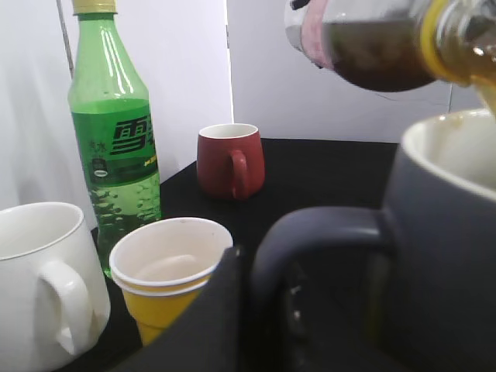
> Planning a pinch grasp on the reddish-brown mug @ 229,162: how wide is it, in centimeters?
8.7 centimetres
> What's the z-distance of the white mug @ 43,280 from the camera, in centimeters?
24.1 centimetres
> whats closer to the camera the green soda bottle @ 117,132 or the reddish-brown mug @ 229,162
the green soda bottle
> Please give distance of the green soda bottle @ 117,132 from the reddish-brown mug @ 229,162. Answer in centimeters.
18.5 centimetres
